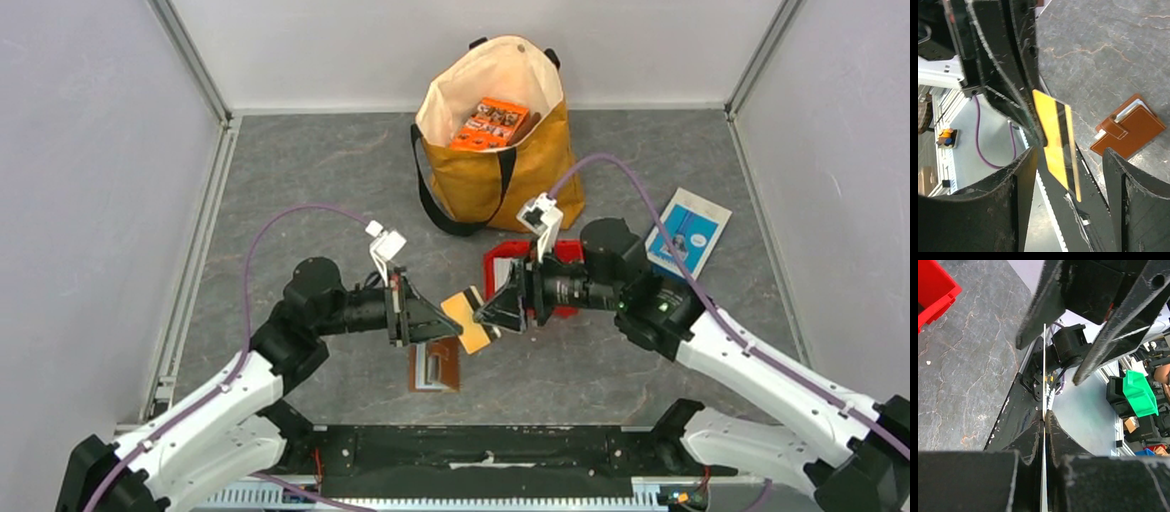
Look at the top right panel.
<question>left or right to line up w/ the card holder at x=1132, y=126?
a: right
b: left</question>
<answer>a: right</answer>
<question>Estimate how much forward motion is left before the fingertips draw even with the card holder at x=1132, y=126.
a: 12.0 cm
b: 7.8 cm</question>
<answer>a: 12.0 cm</answer>
